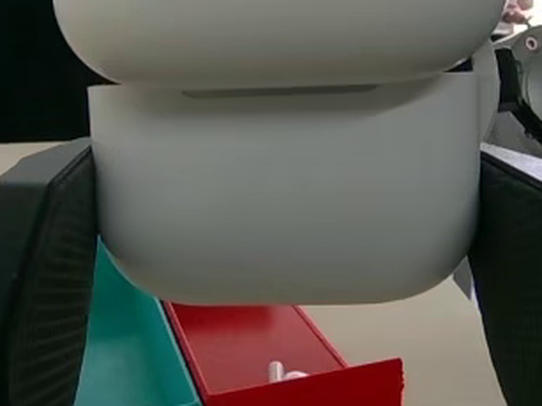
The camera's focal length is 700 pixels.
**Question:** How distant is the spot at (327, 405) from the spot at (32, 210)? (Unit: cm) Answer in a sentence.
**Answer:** The 3D distance between the spot at (32, 210) and the spot at (327, 405) comes to 20.4 cm.

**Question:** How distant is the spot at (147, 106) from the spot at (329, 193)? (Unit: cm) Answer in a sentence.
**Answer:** The 3D distance between the spot at (329, 193) and the spot at (147, 106) comes to 2.5 cm.

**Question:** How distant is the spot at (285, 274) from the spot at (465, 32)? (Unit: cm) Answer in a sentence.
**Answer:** The 3D distance between the spot at (465, 32) and the spot at (285, 274) comes to 3.7 cm.

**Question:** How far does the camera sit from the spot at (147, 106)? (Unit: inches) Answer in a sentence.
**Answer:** The spot at (147, 106) is at a depth of 3.5 in.

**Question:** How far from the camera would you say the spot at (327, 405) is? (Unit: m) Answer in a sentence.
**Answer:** Relative to the camera, the spot at (327, 405) sits at a depth of 0.259 m.

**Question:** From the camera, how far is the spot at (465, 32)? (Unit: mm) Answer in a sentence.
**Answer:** From where the picture was taken, the spot at (465, 32) is about 78 mm away.

